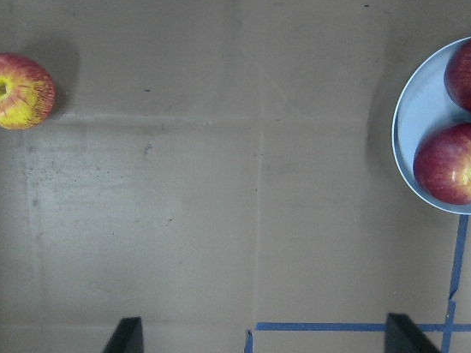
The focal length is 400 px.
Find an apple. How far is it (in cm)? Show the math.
Position in the image: (12, 91)
Edges: (10, 53), (10, 128)
Size in pixels = 128 - 53 = 75 px
Physical size ≈ 6.8 cm
Distance from the camera = focal length · physical size / size in pixels = 400 · 6.8 / 75 = 36.3 cm
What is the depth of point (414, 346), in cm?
12.1
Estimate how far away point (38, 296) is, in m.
0.455
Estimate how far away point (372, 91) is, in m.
0.417
